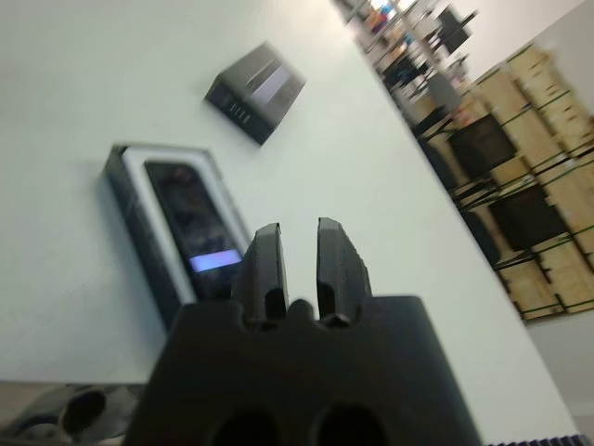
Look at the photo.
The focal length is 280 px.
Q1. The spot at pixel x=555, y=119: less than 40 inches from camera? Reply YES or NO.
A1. NO.

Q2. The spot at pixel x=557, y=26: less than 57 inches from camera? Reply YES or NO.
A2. NO.

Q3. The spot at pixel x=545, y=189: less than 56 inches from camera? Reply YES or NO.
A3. NO.

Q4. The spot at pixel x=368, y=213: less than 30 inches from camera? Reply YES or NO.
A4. YES.

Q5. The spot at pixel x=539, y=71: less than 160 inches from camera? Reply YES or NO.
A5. YES.

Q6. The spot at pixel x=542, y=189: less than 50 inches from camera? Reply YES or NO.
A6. NO.

